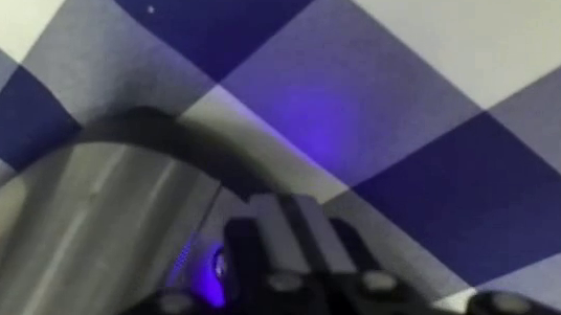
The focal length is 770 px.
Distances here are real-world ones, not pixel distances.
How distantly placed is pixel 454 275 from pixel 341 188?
0.133ft

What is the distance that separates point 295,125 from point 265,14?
3.3 centimetres

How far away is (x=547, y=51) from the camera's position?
18.1 cm

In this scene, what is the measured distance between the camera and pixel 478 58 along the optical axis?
0.18 m

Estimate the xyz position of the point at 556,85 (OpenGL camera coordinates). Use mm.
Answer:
(60, 16, -185)

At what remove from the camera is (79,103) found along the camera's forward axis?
222mm

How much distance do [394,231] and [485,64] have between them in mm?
58

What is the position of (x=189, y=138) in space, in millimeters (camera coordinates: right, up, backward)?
(-25, 5, -211)

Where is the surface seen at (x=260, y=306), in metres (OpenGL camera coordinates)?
(-0.003, -0.024, -0.124)

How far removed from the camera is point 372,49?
0.623ft

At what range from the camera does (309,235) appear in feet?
0.50

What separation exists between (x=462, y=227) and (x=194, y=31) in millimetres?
89

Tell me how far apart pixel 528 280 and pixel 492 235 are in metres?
0.02

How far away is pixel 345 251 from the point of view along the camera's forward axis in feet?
0.49

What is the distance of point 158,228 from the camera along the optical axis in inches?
7.36

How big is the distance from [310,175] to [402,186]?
24 mm

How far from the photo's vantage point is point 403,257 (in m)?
0.23

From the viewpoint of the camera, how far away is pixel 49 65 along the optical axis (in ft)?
0.71

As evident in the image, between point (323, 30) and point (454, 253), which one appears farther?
point (454, 253)

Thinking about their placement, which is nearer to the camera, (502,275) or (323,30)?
(323,30)
